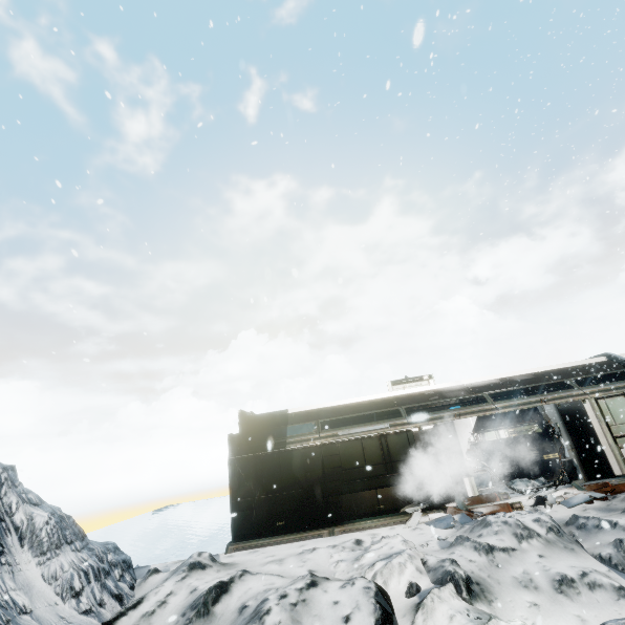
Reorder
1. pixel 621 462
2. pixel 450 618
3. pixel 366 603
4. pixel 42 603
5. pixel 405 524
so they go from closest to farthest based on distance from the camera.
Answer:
pixel 450 618 < pixel 366 603 < pixel 42 603 < pixel 405 524 < pixel 621 462

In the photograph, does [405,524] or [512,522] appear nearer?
[512,522]

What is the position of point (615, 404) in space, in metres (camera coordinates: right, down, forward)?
(11.56, 3.58, 12.76)

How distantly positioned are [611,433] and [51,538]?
59.1 feet

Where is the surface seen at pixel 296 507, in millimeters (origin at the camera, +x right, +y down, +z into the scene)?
(-583, 7145, 12245)

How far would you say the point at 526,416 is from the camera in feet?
67.4

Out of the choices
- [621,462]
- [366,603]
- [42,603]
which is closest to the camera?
[366,603]

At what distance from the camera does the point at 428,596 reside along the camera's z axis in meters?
6.43

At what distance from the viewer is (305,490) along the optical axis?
12.4m

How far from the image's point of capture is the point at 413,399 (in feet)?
51.5

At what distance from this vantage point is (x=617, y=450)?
12308mm

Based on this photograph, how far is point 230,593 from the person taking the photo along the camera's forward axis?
7765 mm

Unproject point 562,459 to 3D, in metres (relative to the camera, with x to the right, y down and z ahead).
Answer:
(8.69, 5.19, 11.62)

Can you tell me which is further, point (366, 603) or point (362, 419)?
point (362, 419)

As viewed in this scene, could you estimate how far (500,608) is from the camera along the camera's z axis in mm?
6500

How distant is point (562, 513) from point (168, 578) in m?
11.4

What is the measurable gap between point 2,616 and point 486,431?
21.6m

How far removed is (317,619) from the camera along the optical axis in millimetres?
6411

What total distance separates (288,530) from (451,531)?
5519 millimetres

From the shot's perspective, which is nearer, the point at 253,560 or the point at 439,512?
the point at 253,560

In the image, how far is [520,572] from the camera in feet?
23.5

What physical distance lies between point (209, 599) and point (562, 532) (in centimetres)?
860

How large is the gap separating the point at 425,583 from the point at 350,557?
239 centimetres
